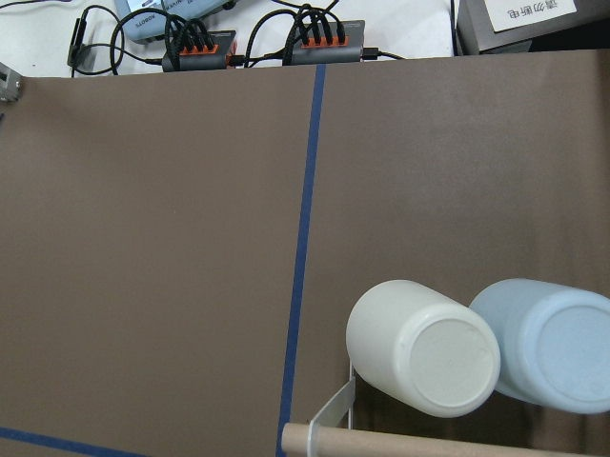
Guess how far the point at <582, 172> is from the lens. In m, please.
It's roughly 0.371 m from the lens.
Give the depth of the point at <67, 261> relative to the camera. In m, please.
Depth: 0.475 m.
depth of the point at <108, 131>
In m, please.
Around 0.497 m.
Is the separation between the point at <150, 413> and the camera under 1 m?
yes
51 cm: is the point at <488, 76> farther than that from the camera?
no
